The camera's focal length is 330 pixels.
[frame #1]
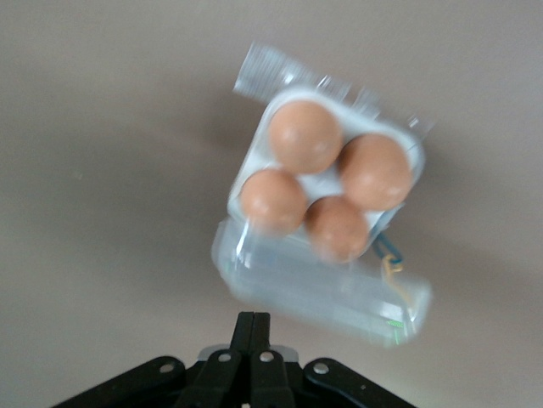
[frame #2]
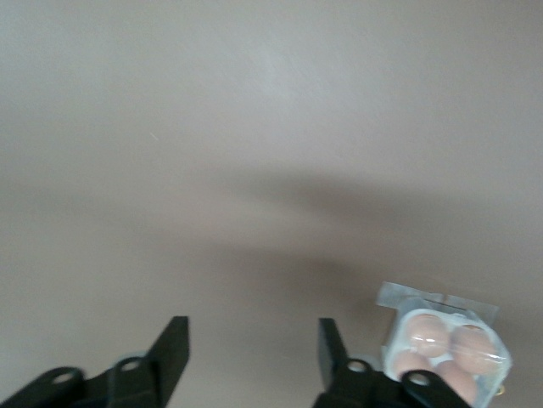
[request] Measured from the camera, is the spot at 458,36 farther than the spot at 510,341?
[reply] No.
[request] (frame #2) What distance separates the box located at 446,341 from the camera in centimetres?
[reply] Approximately 33 cm.
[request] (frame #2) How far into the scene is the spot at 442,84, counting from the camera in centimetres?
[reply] Approximately 31 cm.
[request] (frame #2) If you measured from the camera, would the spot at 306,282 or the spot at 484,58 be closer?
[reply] The spot at 484,58.
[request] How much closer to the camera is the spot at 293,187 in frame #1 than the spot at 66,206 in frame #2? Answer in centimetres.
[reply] 20 cm.
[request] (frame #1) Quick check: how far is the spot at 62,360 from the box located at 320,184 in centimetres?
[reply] Approximately 34 cm.
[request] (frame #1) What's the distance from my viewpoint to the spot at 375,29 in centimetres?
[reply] Approximately 19 cm.
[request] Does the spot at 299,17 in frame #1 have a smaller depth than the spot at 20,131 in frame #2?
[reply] Yes.
